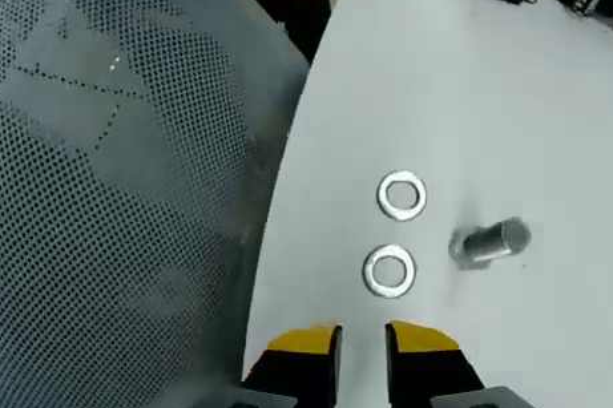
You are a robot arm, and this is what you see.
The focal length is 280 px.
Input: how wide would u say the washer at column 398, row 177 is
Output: 0.036 m
